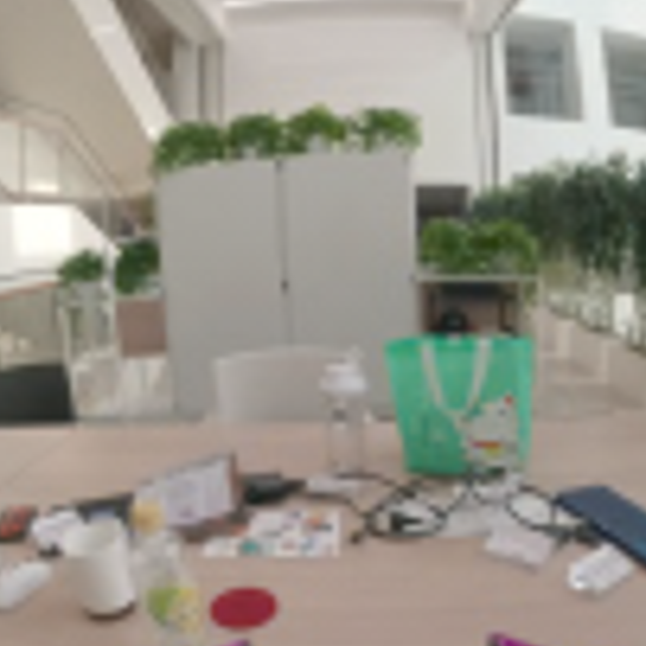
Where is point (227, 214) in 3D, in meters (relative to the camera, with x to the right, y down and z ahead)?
(-0.592, -0.685, 3.397)

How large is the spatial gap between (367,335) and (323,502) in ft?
8.15

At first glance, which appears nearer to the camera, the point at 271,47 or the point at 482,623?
the point at 482,623

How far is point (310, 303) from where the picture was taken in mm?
3405

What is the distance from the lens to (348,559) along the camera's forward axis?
2.416 feet

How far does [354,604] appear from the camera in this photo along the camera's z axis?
0.63 meters

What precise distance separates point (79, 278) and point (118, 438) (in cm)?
263.2

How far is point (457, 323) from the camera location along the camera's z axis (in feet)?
11.66

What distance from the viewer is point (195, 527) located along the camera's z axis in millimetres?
833

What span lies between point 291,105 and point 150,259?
5.03 meters

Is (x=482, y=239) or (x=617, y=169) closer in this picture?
(x=482, y=239)

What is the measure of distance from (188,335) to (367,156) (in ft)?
5.13

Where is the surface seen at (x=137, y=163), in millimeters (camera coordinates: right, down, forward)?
(-2445, -2191, 6939)

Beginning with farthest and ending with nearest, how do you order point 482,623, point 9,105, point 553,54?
point 553,54 → point 9,105 → point 482,623

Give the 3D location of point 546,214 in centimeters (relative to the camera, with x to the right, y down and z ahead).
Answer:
(215.7, -114.6, 516.3)

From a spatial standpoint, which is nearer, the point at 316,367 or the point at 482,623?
the point at 482,623

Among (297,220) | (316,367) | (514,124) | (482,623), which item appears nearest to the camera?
(482,623)

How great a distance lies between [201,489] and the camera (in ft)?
3.07

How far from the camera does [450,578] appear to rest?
0.67 m

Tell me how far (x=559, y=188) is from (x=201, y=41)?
593.6cm

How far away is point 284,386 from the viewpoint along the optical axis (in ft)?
4.83

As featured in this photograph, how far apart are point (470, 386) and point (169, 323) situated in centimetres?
286.5

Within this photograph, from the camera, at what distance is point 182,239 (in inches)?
135.89
